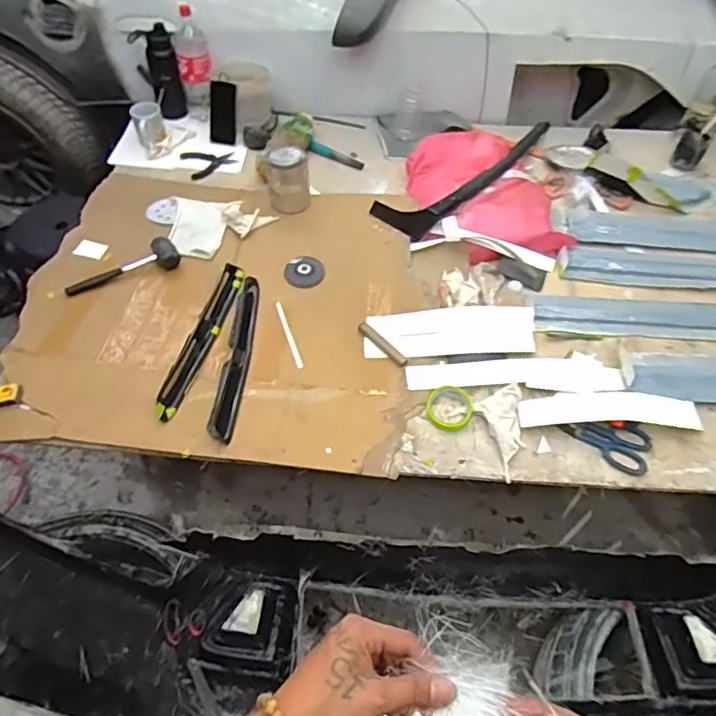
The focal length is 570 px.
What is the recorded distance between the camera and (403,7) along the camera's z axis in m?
1.597

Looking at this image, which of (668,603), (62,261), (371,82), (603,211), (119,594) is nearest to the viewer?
(119,594)

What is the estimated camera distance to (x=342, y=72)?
65.61 inches

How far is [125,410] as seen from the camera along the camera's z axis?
42.22 inches

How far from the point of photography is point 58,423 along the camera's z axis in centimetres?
104.5

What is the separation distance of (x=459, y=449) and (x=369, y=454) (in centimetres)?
17.0

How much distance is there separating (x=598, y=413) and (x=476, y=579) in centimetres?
43.0

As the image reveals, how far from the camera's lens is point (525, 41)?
5.303 ft

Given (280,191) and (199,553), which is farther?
(280,191)

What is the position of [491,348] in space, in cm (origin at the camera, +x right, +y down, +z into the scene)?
(28.2, -2.0, 121.0)

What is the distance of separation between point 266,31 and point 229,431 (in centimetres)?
118.7

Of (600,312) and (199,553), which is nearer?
(199,553)

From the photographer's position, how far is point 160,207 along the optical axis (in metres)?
1.444

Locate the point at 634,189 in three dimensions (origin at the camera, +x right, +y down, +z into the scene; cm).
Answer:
(72.8, -44.4, 150.6)

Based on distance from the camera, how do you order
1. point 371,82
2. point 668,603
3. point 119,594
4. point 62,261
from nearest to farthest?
point 119,594
point 668,603
point 62,261
point 371,82

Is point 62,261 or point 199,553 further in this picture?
point 62,261

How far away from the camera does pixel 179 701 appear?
1022 millimetres

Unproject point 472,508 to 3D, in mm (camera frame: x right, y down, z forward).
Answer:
(309, 406, 1544)

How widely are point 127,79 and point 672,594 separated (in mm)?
1943

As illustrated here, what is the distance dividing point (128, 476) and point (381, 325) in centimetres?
88.0

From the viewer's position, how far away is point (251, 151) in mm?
1599

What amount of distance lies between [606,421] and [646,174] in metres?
0.770

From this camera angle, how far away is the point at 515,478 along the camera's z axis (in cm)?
105.1
